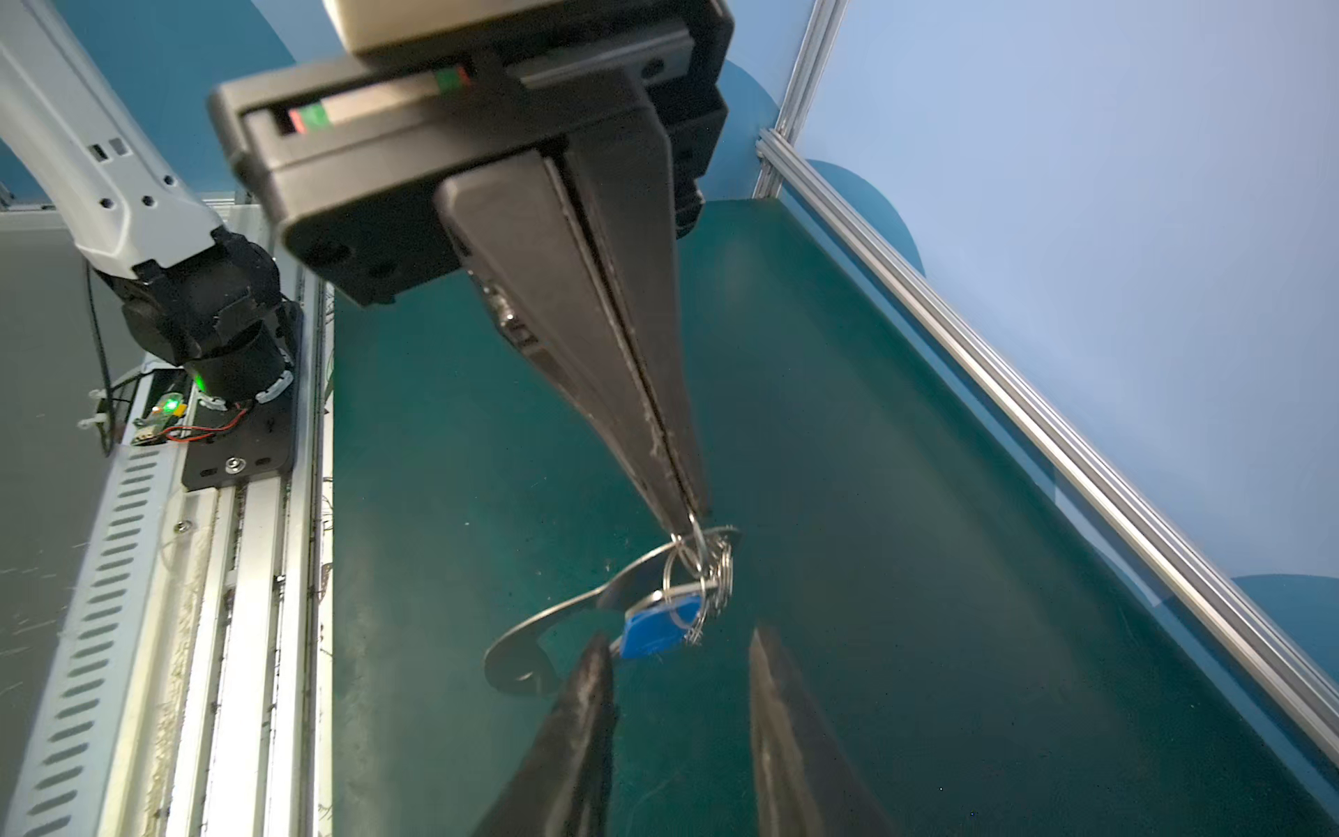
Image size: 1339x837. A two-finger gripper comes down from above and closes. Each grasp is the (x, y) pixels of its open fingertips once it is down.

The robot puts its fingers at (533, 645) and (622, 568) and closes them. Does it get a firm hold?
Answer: No

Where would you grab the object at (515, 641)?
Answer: [[474, 683], [582, 606]]

